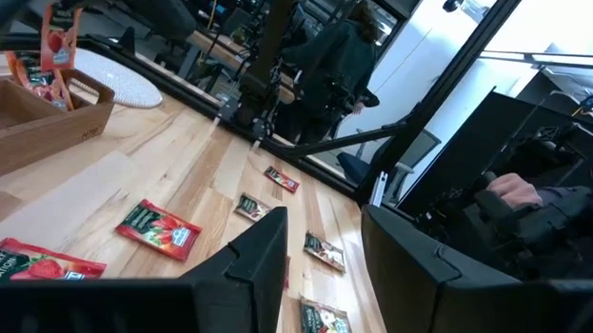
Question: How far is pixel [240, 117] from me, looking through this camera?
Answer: roughly 74.4 centimeters

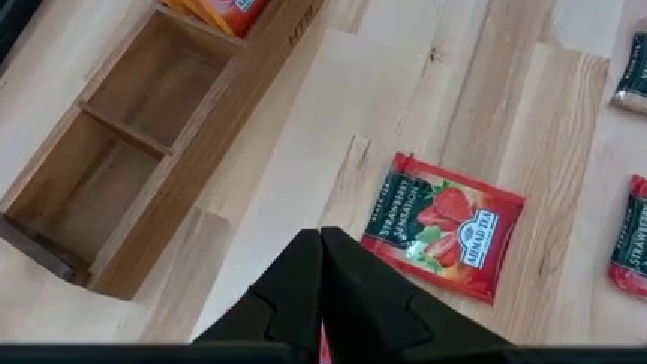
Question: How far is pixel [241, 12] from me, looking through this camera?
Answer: roughly 29.0 centimeters

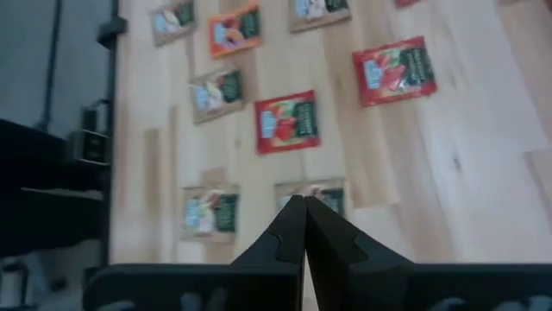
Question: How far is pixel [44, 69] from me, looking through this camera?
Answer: roughly 186.4 centimeters

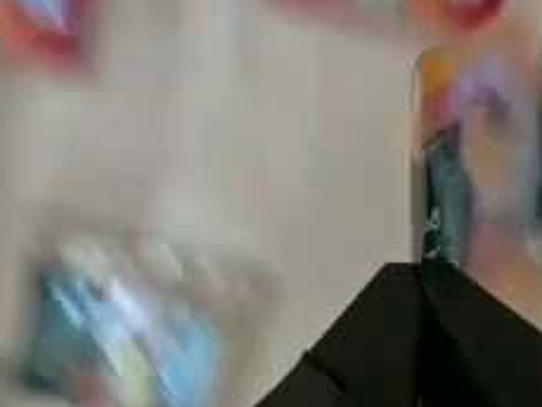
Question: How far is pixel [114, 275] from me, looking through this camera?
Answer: roughly 24.9 centimeters

